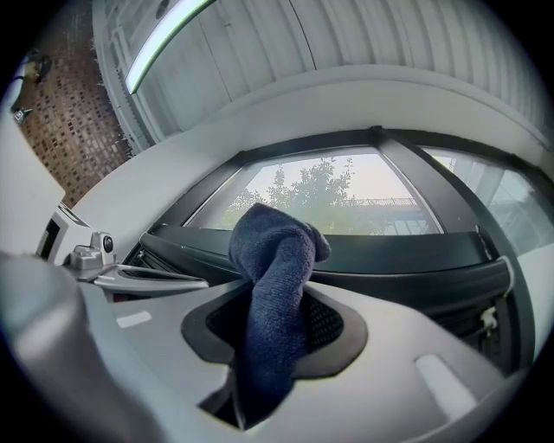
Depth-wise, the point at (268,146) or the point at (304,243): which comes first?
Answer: the point at (304,243)
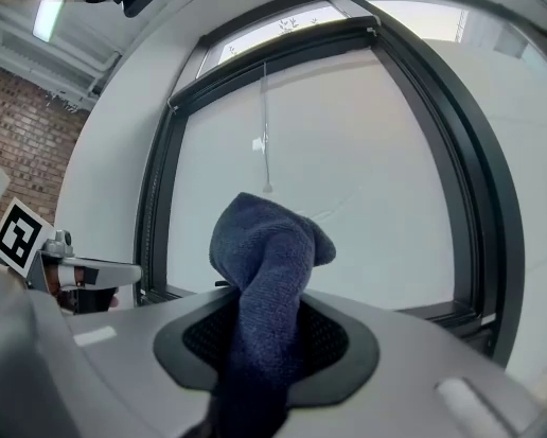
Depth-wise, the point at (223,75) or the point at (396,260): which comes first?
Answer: the point at (396,260)
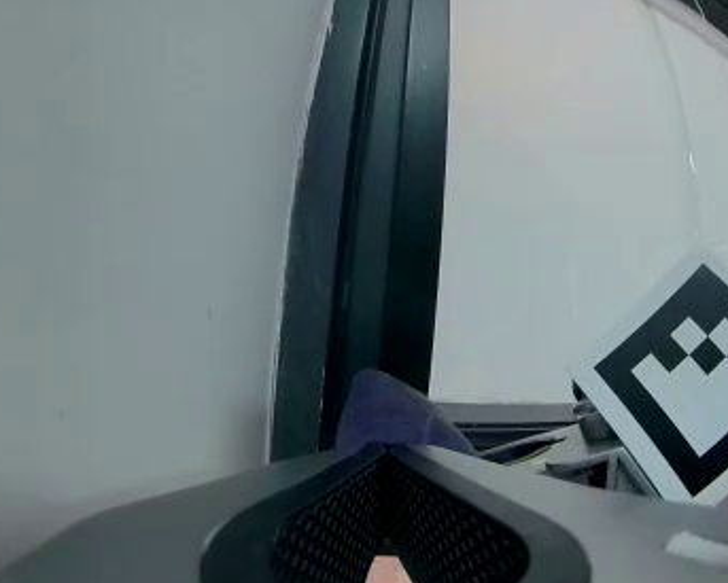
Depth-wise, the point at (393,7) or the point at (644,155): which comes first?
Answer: the point at (393,7)
